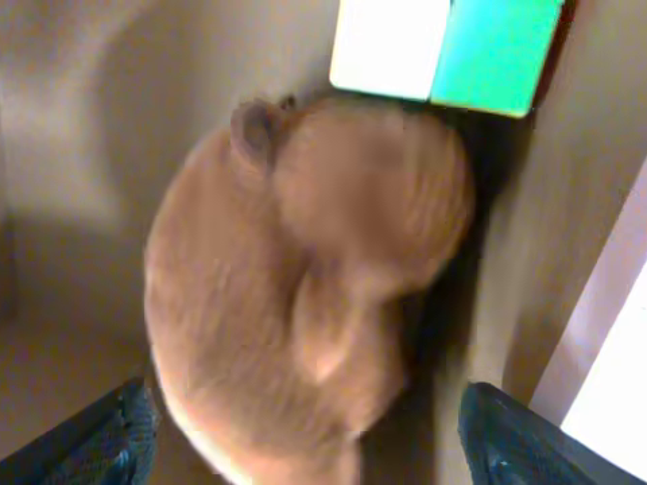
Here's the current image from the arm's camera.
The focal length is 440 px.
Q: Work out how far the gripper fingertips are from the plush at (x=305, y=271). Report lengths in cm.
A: 3.1
